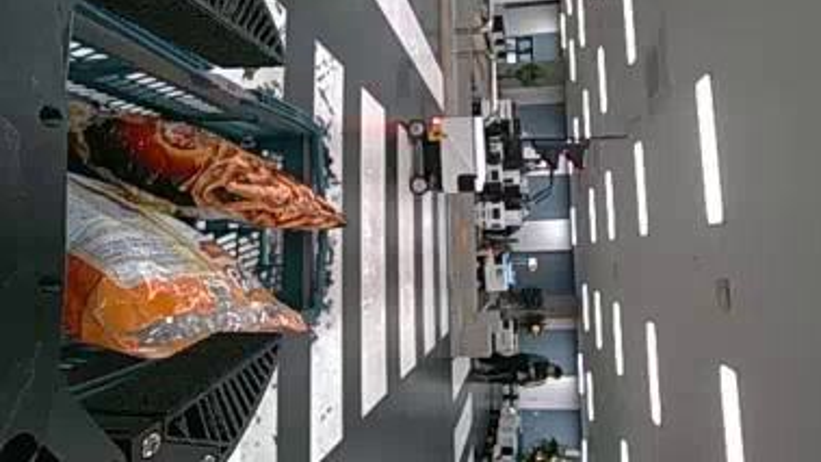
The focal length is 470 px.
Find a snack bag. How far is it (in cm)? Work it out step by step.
Pixel: (187, 174)
Edges: (196, 218), (213, 135)
Size in the image = √((213 - 196)² + (218 - 135)²) = 85 px
Physical size ≈ 6.0 cm
Distance from the camera = focal length · physical size / size in the image = 470 · 6.0 / 85 = 33.2 cm
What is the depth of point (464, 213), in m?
7.66
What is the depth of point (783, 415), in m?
2.97
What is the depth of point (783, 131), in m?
2.89
